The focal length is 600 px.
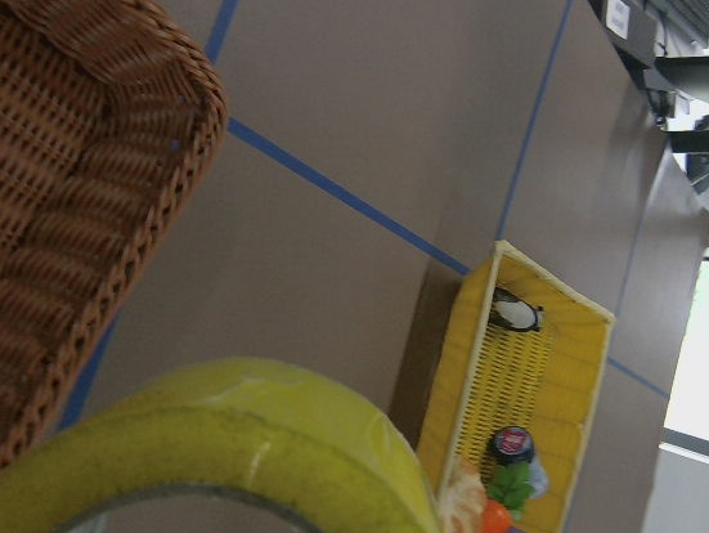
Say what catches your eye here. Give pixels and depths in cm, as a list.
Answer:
- basket (63, 209): 32.8 cm
- tape (229, 453): 11.0 cm

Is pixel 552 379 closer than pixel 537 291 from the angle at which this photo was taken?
No

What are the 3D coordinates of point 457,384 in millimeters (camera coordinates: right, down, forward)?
(98, 112, 567)

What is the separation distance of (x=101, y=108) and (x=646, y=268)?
0.958 meters

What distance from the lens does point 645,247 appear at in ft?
3.331

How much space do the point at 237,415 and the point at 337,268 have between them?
39.6 cm

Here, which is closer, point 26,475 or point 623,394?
point 26,475

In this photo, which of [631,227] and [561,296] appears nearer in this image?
[561,296]

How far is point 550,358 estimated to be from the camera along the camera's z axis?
30.50 inches

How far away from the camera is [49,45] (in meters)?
0.318

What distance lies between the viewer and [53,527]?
115 mm

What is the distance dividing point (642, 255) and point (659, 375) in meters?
0.300

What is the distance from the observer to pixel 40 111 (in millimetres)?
321

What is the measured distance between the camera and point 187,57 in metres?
0.313

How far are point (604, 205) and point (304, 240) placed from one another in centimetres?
57.5

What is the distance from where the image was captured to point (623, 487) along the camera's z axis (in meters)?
1.098

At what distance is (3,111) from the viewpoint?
30.9 cm

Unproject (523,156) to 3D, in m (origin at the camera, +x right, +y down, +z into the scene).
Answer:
(0.198, -0.129, 0.694)
